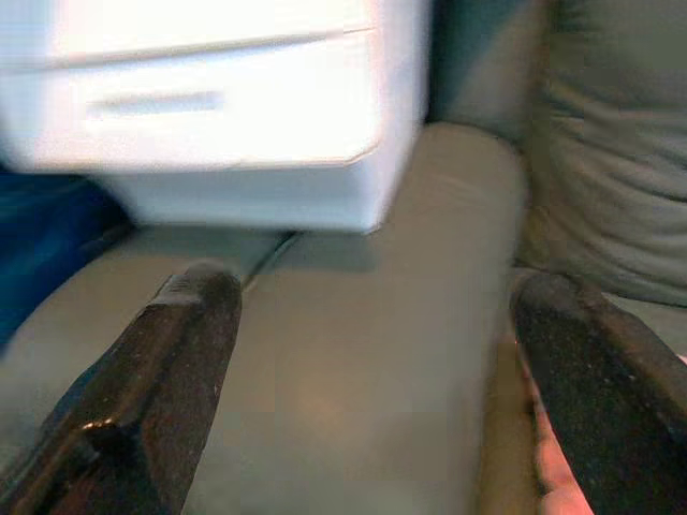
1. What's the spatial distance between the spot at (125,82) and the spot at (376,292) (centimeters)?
Approximately 25.8 cm
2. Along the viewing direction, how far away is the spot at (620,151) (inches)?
Approximately 20.7 in
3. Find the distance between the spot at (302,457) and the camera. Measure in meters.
Approximately 0.293 m
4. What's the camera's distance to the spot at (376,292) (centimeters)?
Approximately 37.6 cm
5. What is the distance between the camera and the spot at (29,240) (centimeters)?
Approximately 43.8 cm
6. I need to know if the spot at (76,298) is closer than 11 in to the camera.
No
